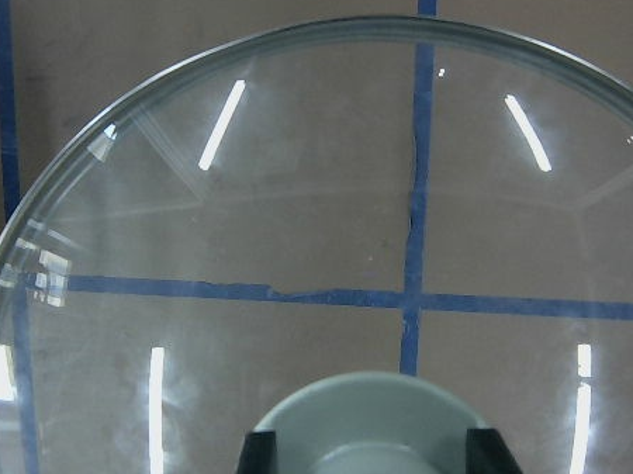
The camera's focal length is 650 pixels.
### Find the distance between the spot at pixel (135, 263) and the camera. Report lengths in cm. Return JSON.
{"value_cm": 34.3}

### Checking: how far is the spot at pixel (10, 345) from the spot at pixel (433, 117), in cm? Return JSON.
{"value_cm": 22.7}

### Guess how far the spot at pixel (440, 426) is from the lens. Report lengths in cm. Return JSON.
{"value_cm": 14.8}

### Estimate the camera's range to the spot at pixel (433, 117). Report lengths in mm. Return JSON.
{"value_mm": 338}

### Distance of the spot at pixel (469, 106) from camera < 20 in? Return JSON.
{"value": true}

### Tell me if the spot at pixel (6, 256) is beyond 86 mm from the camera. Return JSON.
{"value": true}

